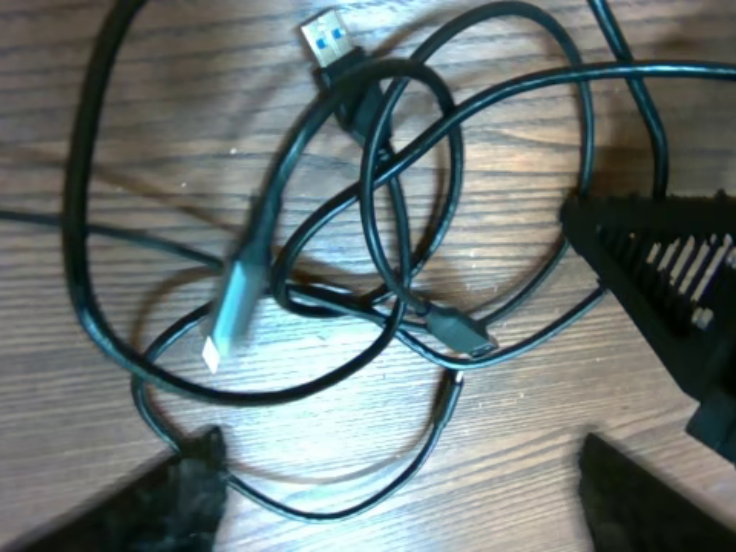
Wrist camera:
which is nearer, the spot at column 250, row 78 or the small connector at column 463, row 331 spot at column 250, row 78
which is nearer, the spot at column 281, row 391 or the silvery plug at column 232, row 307 silvery plug at column 232, row 307
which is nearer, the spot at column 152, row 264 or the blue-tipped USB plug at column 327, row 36 blue-tipped USB plug at column 327, row 36
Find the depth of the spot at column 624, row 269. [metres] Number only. 0.171
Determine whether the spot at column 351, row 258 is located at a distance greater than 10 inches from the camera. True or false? false
